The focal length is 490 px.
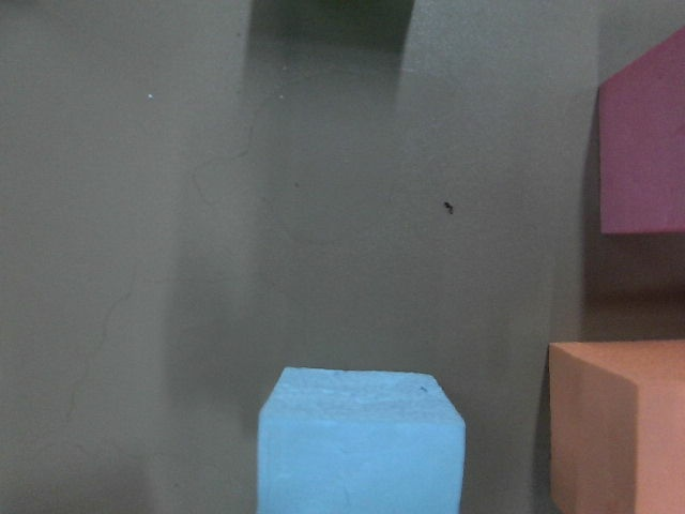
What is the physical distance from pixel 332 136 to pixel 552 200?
9.1 cm

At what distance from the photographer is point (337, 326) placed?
7.75 inches

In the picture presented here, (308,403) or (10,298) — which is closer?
(308,403)

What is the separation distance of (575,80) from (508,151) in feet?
0.126

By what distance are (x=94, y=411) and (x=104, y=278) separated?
2.10 inches

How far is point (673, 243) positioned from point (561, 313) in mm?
52

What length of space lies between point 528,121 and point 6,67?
0.686 ft

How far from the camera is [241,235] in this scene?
0.197 metres

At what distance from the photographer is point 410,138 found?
0.644 feet

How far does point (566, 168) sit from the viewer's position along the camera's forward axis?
0.195 m

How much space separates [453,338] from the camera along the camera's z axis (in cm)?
19.6

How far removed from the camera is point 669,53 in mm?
148

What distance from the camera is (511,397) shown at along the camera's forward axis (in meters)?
0.196

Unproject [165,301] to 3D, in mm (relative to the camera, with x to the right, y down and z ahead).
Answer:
(-71, 18, 197)

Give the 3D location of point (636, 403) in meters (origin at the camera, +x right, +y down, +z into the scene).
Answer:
(0.081, 0.041, 0.137)

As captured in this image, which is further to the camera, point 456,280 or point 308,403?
point 456,280

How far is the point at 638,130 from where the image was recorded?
0.545 feet

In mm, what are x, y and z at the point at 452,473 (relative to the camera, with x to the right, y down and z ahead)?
(31, 62, 140)

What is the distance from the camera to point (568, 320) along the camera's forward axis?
196 mm

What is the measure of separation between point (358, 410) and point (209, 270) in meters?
0.085
